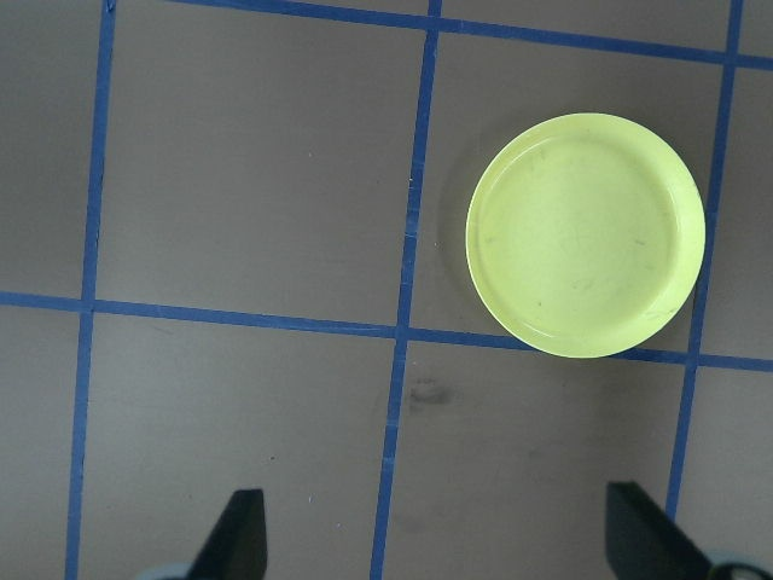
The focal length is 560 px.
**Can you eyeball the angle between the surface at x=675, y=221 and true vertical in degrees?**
68

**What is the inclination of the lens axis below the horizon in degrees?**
85

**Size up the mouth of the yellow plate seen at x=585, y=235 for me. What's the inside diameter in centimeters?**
17.5

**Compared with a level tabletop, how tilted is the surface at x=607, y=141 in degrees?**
28

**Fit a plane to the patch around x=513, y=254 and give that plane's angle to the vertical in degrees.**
89

